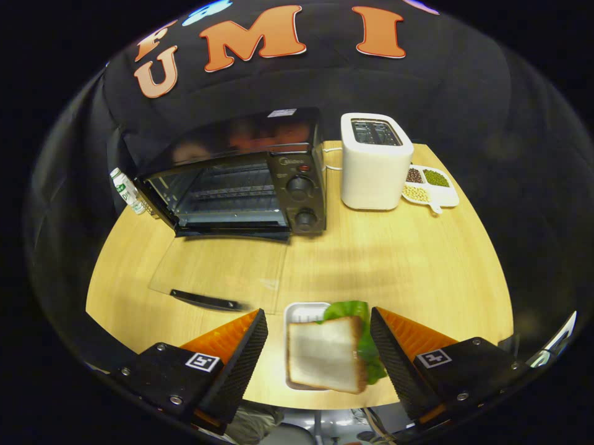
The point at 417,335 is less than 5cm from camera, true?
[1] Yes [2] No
2
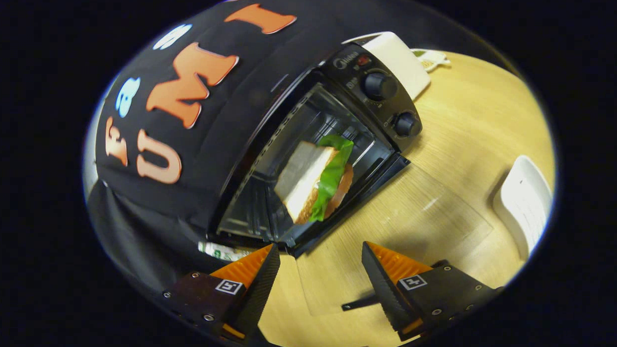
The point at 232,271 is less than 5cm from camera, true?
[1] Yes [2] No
2
